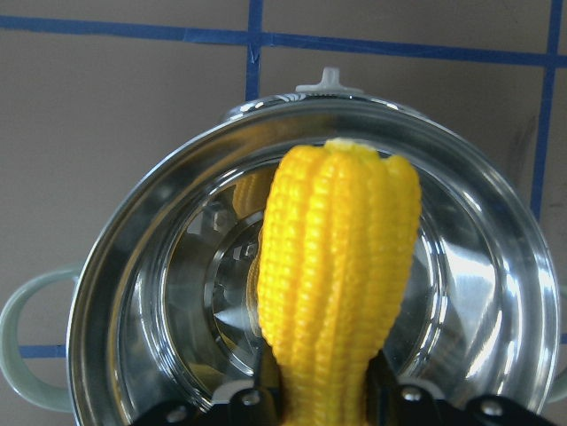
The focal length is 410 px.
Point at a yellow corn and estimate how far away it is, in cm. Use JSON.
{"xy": [337, 267], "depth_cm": 12.5}
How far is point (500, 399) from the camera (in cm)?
10.6
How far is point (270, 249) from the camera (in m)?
0.136
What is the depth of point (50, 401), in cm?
19.6
